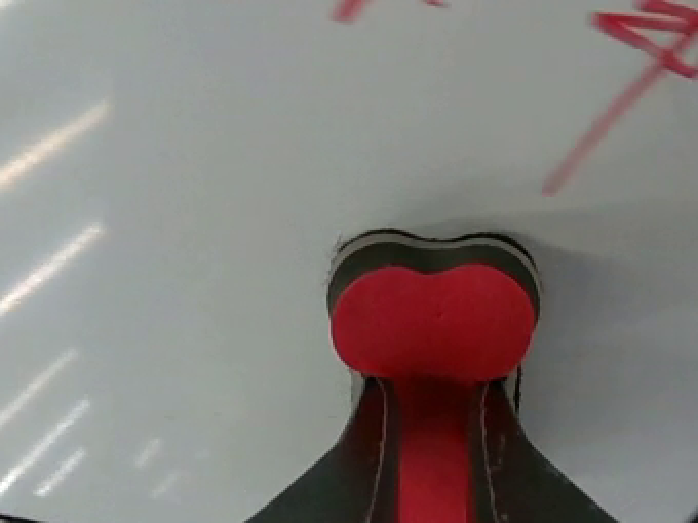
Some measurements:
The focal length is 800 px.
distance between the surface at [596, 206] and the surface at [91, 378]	0.110 meters.
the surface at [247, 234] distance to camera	0.160 meters.
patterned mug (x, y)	Patterned mug not visible.
